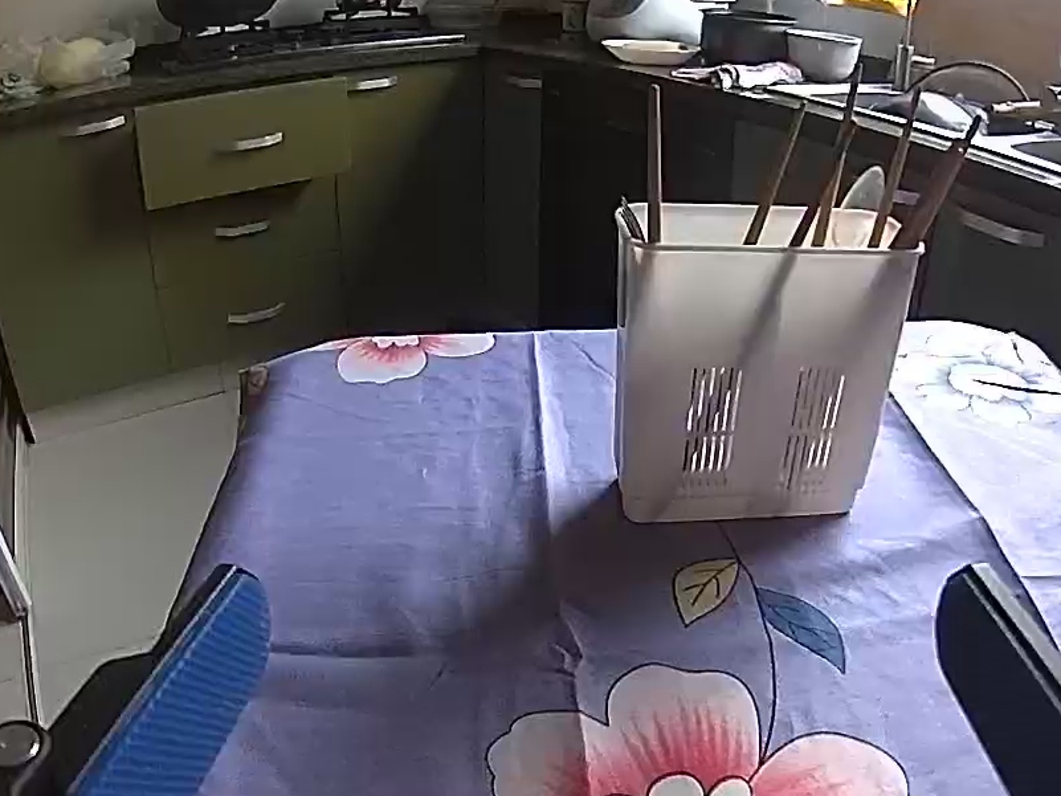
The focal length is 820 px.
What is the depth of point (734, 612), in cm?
36.9
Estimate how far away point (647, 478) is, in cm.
41.5
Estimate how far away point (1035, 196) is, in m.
0.889
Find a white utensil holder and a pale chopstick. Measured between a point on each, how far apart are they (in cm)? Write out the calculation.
White utensil holder: at (751, 358), depth ≈ 38.4 cm
Pale chopstick: at (766, 201), depth ≈ 40.7 cm
Offset in the image plane ≈ 8.0 cm
Depth offset = 40.7 - 38.4 = 2.3 cm
Distance = sqrt(offset in the image plane^2 + depth offset^2) = sqrt(8.0^2 + 2.3^2) = 8.3 cm
